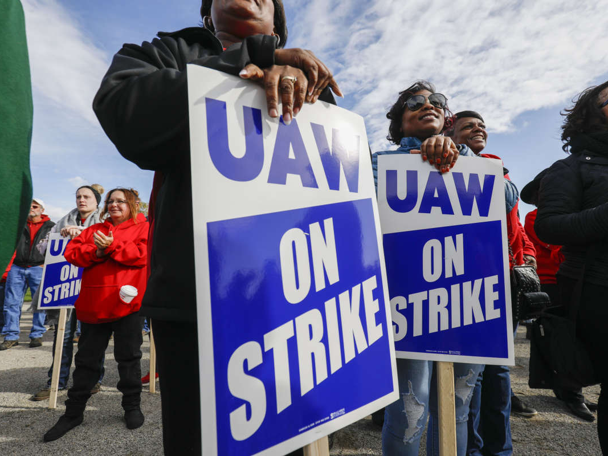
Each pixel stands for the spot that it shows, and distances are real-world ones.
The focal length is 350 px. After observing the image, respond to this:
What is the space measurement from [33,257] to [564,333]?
7060mm

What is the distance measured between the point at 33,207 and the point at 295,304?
6760 millimetres

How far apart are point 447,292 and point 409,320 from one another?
0.21 metres

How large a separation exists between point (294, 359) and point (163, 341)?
34 cm

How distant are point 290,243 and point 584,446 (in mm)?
2982

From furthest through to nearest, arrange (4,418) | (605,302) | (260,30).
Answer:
1. (4,418)
2. (605,302)
3. (260,30)

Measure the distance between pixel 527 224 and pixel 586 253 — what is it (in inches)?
97.7

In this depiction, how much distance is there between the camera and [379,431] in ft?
8.87

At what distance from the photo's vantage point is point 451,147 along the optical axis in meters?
1.56

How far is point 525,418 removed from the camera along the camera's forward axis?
2919mm

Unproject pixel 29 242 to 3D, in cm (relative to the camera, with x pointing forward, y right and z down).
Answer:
(571, -449, 24)

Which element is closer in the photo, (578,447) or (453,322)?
(453,322)

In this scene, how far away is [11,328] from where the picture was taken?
5883 millimetres

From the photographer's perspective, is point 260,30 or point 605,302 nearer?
point 260,30

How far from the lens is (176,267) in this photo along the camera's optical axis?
83 cm

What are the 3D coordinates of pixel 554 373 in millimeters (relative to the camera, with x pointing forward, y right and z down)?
(1542, 1124, 654)

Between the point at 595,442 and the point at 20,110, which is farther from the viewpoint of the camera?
the point at 595,442

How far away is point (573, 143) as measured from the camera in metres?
1.79

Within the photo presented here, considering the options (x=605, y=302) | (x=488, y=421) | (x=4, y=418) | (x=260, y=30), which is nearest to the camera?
(x=260, y=30)

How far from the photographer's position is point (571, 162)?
1.71 m

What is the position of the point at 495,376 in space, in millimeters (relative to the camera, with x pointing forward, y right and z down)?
(2076, 1157, 896)

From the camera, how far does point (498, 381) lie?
2068 millimetres

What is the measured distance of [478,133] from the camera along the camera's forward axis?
2834mm
